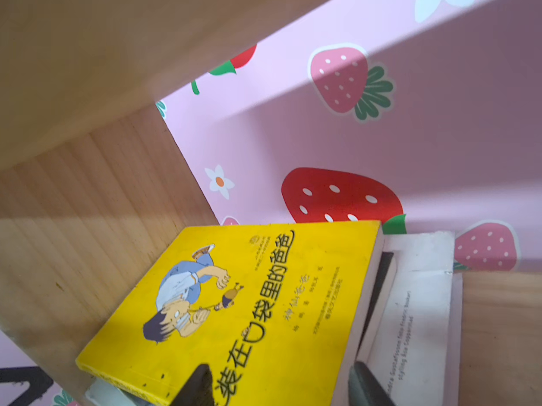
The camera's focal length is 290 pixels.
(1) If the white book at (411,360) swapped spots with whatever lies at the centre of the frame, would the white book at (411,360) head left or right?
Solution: Left.
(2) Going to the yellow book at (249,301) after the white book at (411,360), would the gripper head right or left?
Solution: Left.
